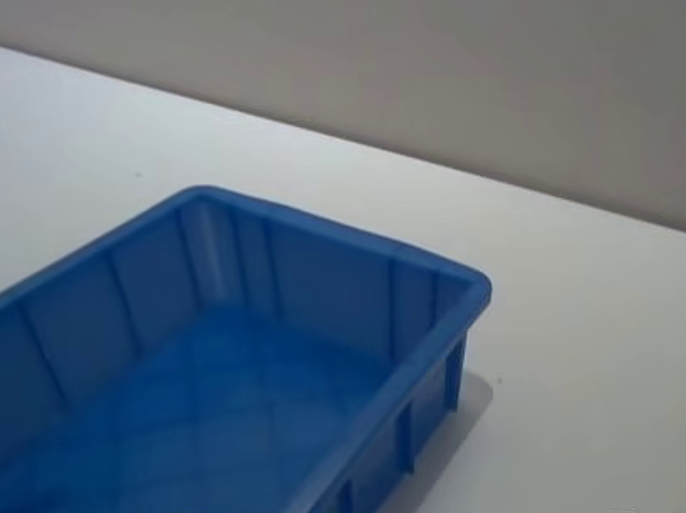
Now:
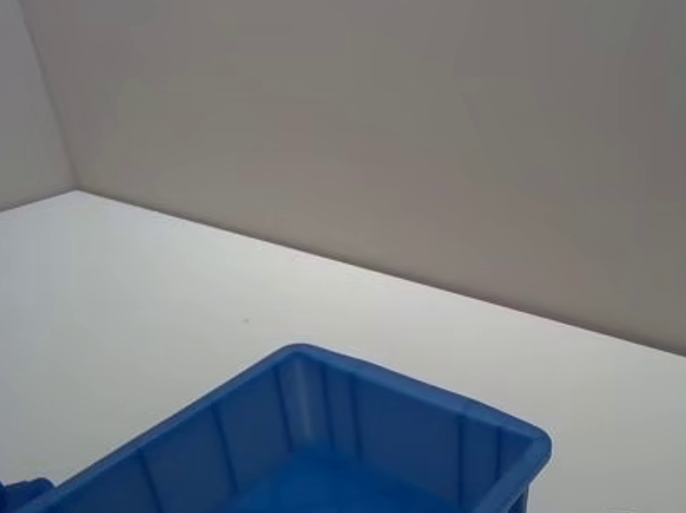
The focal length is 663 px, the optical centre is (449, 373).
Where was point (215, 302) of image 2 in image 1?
[99, 153]
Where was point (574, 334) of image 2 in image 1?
[503, 189]
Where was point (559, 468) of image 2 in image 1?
[492, 324]
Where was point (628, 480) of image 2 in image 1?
[563, 332]
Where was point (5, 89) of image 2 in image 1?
out of view
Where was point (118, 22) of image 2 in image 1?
out of view
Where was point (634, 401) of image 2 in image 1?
[567, 256]
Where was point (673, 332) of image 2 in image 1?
[605, 187]
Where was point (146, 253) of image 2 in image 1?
[9, 97]
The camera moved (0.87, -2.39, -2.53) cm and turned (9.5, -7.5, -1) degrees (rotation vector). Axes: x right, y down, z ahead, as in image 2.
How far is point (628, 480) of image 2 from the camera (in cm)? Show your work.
Same point in image 1: (563, 332)
Lens distortion: small
Corrected for the turn = (563, 332) rotated by (-9.5, 7.5, 1) degrees = (656, 446)
Parallax in y = 446 - 480 = -34 px
Pixels from centre = 446 - 373 = 73 px
Depth = (focal length * move down - pixels from centre * move ahead) / parallax = (663 * (-2.39) - 73 * (-2.53)) / (-34) = (-1584.57 - (-184.69)) / (-34) = -1399.88 / (-34) = 41.2 cm
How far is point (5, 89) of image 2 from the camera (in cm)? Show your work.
Same point in image 1: out of view, so can't triangulate
Estimated depth ≈ 78.0 cm
